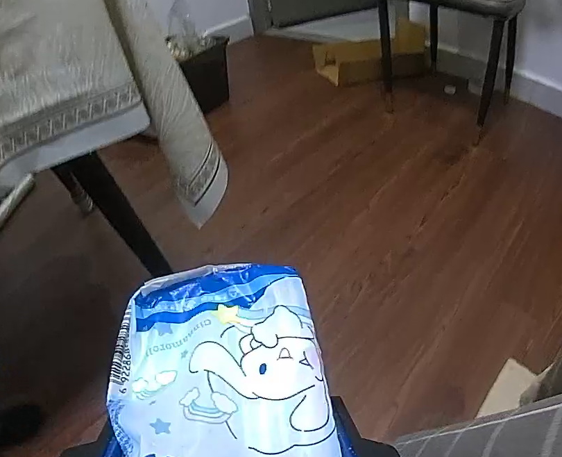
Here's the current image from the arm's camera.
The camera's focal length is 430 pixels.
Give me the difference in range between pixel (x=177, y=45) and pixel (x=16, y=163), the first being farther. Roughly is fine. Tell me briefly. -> About 38 inches.
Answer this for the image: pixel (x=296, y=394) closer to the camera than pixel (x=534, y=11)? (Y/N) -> Y
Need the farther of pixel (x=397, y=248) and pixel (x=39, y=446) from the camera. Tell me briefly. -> The more distant is pixel (x=397, y=248).
